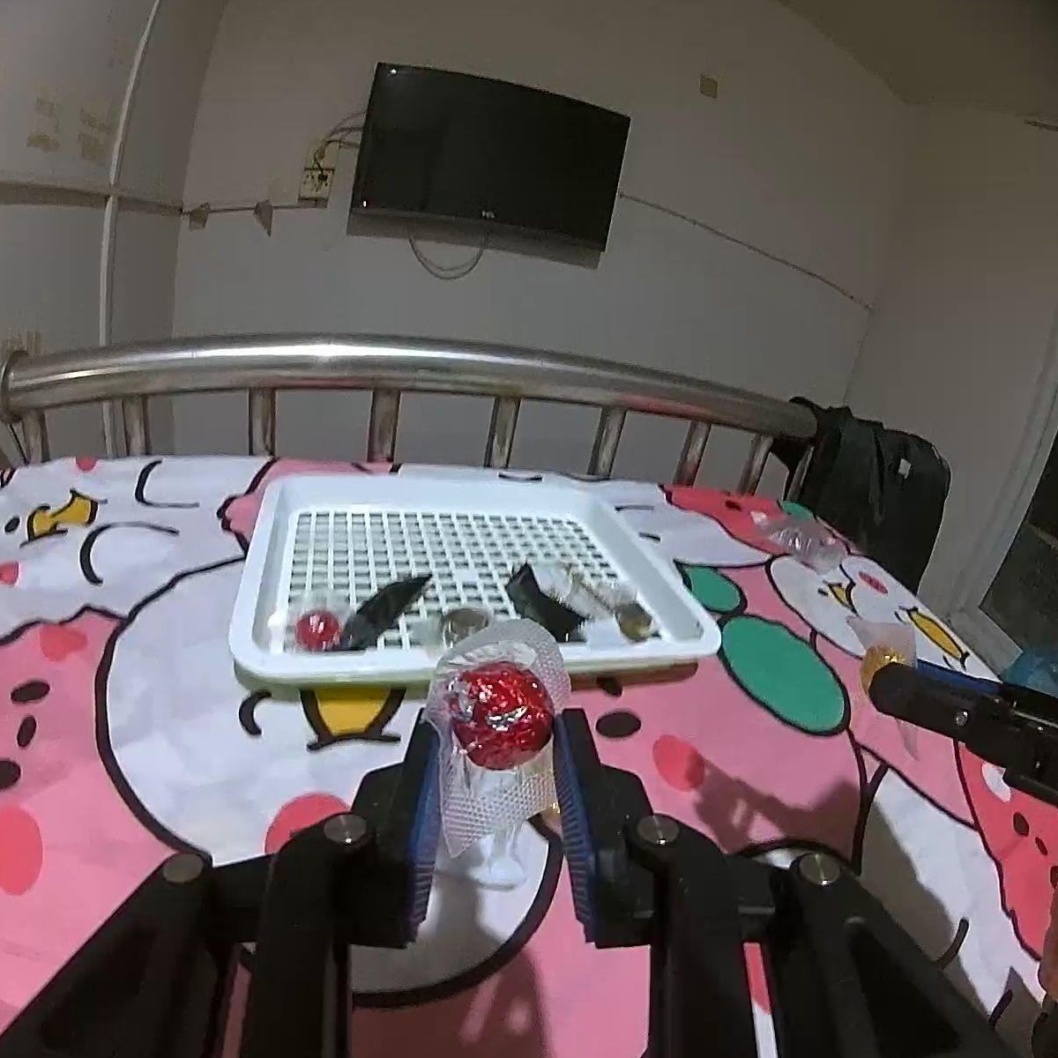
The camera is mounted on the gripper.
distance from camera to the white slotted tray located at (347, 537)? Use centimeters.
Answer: 43.2
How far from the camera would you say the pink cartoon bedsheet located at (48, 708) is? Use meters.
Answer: 0.226
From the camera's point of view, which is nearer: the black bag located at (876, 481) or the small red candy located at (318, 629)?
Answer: small red candy
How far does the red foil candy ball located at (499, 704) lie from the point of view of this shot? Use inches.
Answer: 4.6
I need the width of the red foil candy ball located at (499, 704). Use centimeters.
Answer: 2.3
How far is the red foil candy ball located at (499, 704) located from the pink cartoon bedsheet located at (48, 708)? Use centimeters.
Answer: 28.4
